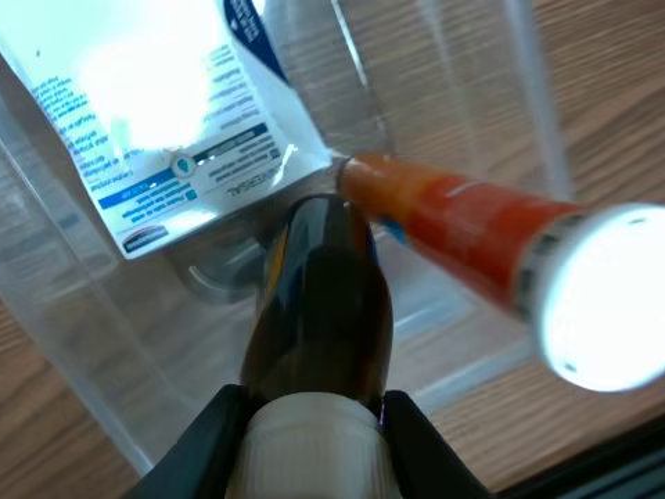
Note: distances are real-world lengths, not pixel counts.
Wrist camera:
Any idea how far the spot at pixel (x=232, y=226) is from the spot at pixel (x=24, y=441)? Approx. 147 millimeters.
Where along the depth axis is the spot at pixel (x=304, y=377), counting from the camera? Approx. 81 millimeters.
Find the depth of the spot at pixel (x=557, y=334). Approx. 78 millimeters.
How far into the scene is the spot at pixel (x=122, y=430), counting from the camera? Approx. 219 millimeters.
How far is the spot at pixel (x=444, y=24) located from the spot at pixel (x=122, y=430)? Approx. 243 millimeters.
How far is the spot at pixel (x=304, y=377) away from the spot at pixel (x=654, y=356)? Approx. 62 millimeters.
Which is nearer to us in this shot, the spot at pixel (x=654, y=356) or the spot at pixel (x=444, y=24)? The spot at pixel (x=654, y=356).
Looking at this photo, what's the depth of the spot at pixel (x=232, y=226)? Approx. 200 millimeters.
